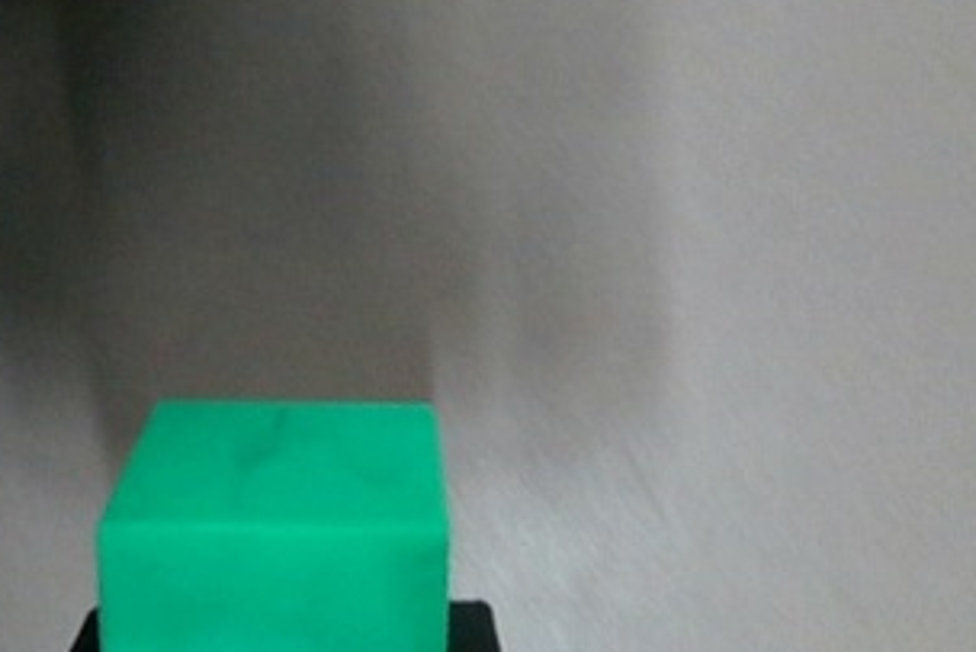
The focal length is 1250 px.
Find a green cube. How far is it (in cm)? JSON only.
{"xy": [274, 534], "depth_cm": 12.4}
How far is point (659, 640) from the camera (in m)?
0.199
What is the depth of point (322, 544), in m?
0.124
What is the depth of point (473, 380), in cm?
19.4
